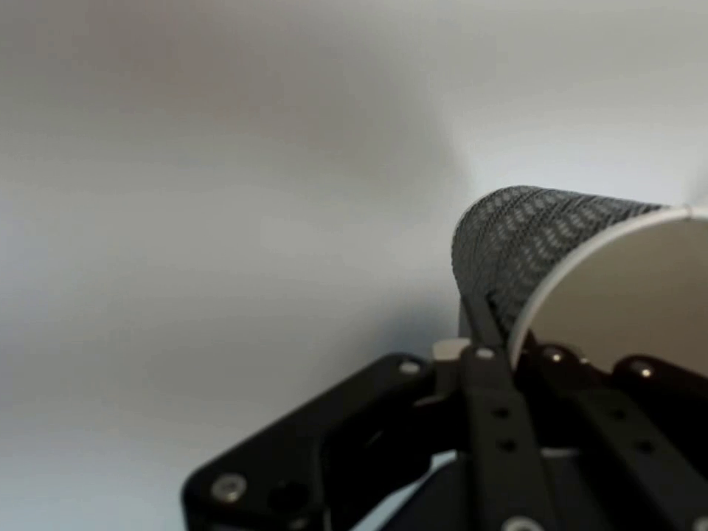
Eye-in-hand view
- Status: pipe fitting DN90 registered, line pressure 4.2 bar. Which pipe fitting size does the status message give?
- The status message gives the pipe fitting size as DN90.
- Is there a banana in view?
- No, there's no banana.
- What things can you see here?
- I can see a paper cup with a dark patterned outside, a black gripper with metal screws, and a plain pale surface.
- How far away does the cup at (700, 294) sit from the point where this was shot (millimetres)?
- 165 millimetres
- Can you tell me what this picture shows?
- A black mechanical gripper is at the rim of a dark patterned cup with a pale inside, against a blurry whitish background.
